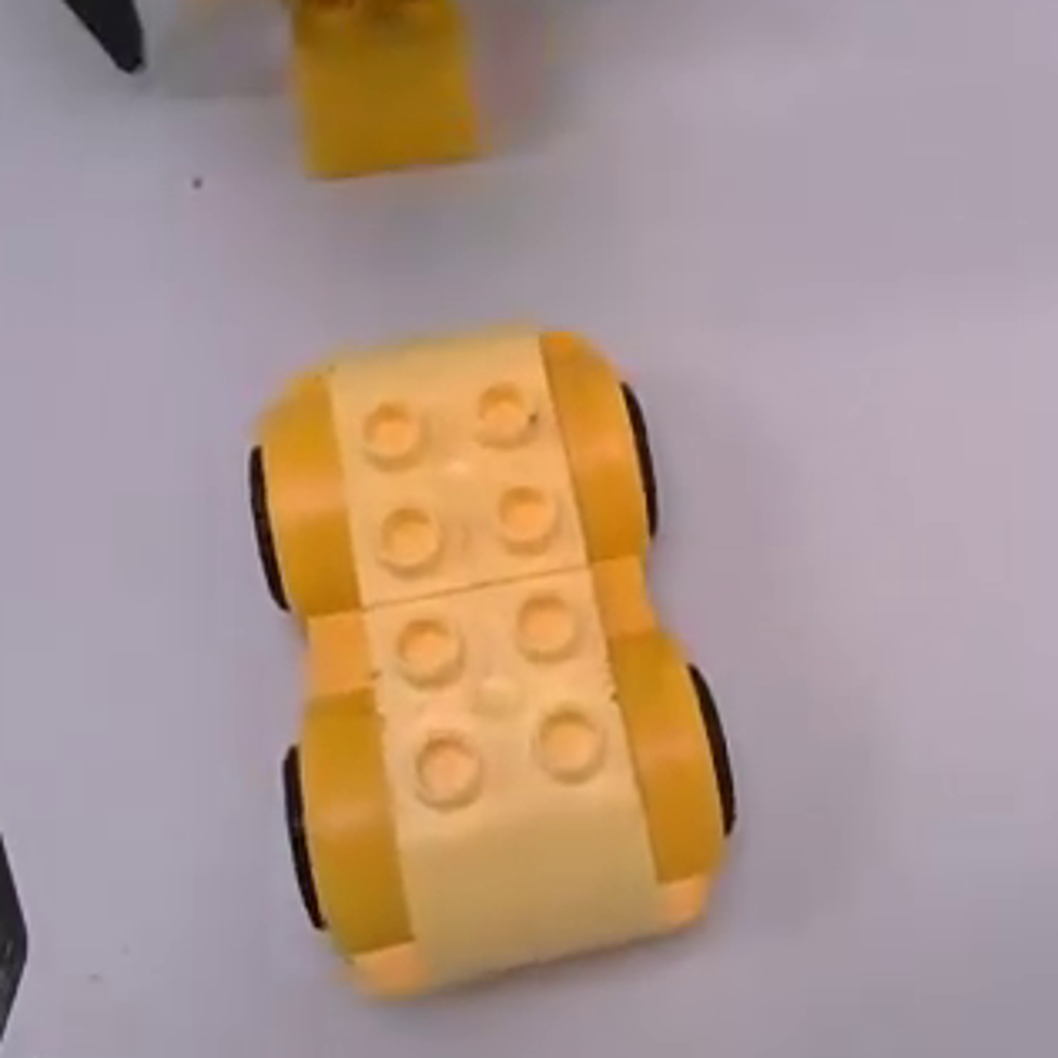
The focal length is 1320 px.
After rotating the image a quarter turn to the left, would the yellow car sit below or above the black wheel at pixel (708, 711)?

Below.

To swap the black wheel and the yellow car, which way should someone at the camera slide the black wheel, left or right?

Left.

